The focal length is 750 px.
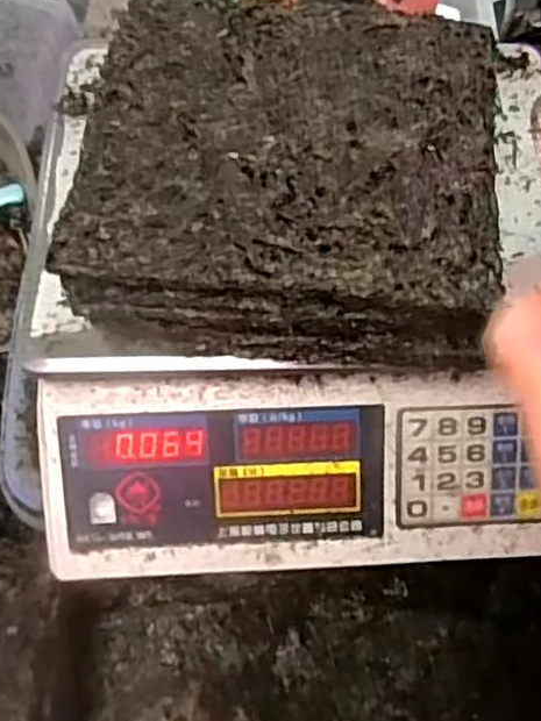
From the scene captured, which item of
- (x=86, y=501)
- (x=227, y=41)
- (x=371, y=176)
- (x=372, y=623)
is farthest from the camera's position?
(x=372, y=623)

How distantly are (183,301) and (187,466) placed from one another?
0.409 feet

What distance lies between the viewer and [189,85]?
0.378 metres

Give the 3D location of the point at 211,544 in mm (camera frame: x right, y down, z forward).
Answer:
(-34, 107, 446)

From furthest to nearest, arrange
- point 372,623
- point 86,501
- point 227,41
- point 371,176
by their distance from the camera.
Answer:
point 372,623
point 86,501
point 227,41
point 371,176

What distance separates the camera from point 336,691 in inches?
21.64

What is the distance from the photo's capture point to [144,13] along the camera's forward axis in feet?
1.303

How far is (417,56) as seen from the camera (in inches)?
15.02

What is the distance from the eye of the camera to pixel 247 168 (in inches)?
14.01

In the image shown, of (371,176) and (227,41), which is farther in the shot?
(227,41)

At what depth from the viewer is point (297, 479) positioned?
43.9 cm

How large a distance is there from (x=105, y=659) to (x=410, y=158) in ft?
1.264

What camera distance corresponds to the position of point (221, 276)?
0.328 m

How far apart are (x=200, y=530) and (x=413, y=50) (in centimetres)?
29.3

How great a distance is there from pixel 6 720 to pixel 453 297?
331mm

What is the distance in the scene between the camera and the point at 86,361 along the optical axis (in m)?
0.407

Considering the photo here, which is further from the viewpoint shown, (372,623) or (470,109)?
(372,623)

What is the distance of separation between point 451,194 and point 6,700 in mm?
359

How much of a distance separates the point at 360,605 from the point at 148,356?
11.04 inches

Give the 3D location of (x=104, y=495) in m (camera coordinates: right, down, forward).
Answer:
(-0.094, 0.077, 0.441)

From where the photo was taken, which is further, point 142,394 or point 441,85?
point 142,394

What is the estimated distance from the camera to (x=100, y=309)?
0.359 m

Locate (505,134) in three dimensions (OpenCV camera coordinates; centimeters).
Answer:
(14.7, -14.2, 45.2)
